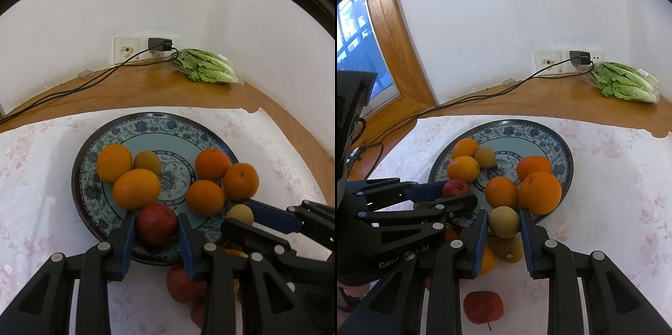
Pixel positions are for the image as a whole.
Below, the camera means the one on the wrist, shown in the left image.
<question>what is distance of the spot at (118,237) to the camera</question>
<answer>8.2 centimetres</answer>
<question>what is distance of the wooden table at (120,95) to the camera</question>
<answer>27.0 centimetres</answer>
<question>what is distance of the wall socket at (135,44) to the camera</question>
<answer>36.0 centimetres</answer>
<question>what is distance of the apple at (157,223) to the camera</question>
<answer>10.2 centimetres</answer>
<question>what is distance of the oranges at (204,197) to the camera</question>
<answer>12.5 centimetres</answer>
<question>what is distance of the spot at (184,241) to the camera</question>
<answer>9.1 centimetres</answer>
